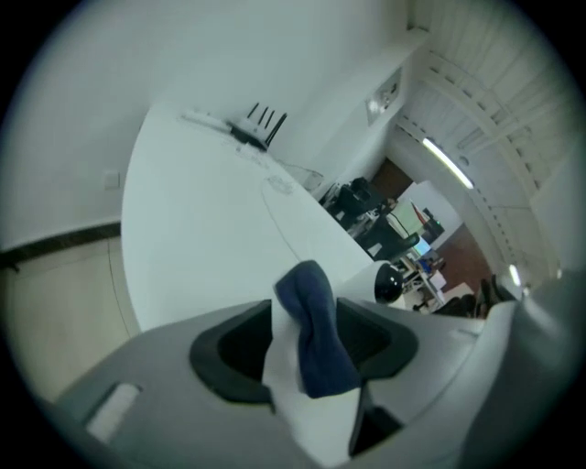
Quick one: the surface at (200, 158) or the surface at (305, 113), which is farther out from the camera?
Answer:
the surface at (305, 113)
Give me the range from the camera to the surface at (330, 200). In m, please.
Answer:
2.38 metres
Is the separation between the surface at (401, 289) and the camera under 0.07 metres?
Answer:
nope
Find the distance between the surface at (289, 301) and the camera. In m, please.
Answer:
0.15 metres
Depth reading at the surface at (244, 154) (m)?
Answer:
0.44 metres
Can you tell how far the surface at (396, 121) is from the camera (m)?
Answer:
2.07 metres
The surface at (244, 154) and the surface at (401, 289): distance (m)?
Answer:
0.57 metres
